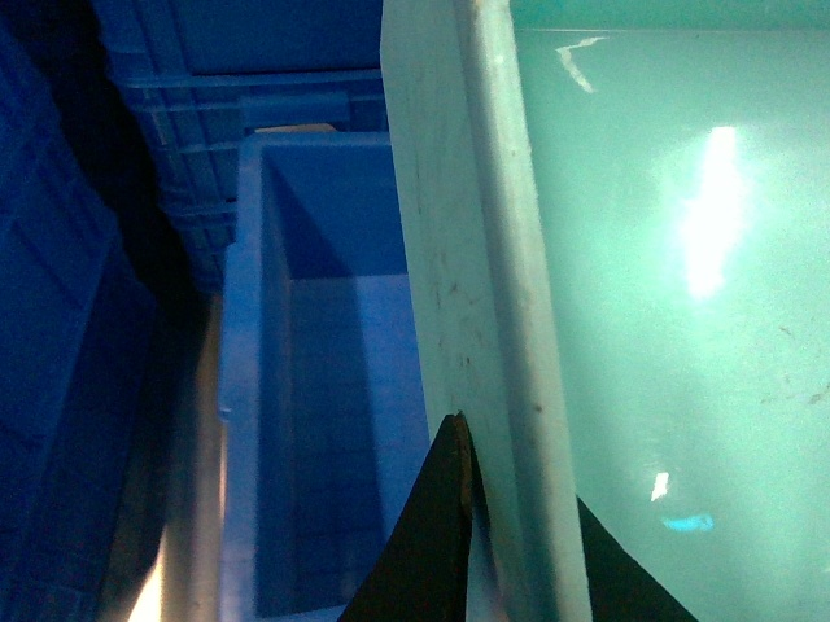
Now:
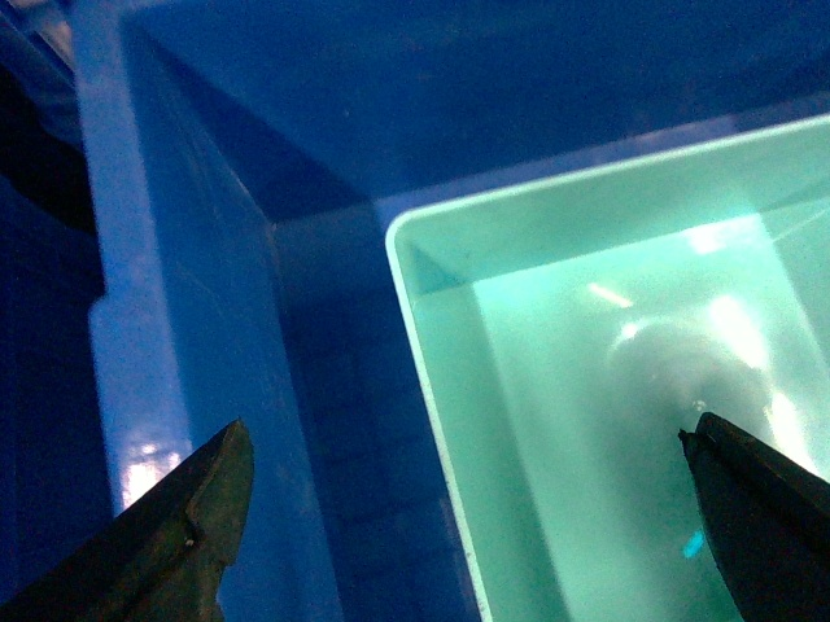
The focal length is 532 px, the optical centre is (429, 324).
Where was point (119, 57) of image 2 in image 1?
[257, 163]
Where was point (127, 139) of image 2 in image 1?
[254, 194]
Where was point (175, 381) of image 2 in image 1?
[256, 284]
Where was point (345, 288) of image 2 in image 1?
[333, 318]
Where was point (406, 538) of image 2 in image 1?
[340, 469]
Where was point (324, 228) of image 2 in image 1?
[327, 284]
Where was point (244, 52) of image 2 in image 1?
[311, 172]
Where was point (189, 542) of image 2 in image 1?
on the gripper
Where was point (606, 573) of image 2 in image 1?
hidden
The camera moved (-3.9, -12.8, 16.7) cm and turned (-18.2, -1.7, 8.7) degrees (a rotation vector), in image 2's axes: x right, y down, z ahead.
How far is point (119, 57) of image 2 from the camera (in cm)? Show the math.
Same point in image 1: (257, 163)
Lens distortion: small
With the camera's turn undone = (257, 163) rotated by (18.2, 1.7, -8.7) degrees = (209, -12)
Disparity in x = 209 - 119 = 90 px
Pixels from centre = 209 - 429 = -220 px
Depth = (focal length * move right - pixels from centre * move ahead) / disparity = (532 * (-3.9) - (-220) * 16.7) / 90 = (-2074.8 - (-3674)) / 90 = 1599.2 / 90 = 17.8 cm
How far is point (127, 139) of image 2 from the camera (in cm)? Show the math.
Same point in image 1: (254, 194)
Lens distortion: small
With the camera's turn undone = (254, 194) rotated by (18.2, 1.7, -8.7) degrees = (216, 28)
Disparity in y = 28 - 139 = -111 px
Pixels from centre = 28 - 324 = -296 px
Depth = (focal length * move down - pixels from centre * move ahead) / disparity = (532 * (-12.8) - (-296) * 16.7) / (-111) = (-6809.6 - (-4943.2)) / (-111) = -1866.4 / (-111) = 16.8 cm
